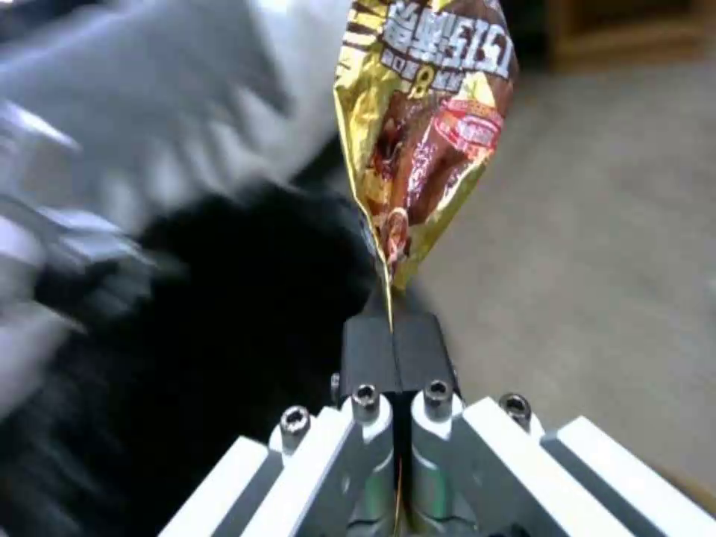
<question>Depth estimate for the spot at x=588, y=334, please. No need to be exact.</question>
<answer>55 cm</answer>
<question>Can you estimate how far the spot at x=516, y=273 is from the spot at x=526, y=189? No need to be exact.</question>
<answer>24 cm</answer>
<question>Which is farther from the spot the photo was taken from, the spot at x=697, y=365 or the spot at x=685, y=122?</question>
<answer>the spot at x=685, y=122</answer>
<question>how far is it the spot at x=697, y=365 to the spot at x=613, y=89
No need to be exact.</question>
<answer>79 cm</answer>
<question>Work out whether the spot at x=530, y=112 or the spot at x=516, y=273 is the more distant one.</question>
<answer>the spot at x=530, y=112</answer>
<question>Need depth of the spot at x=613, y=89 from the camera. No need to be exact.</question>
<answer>103 cm</answer>
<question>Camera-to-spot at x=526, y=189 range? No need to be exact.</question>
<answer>85 cm</answer>
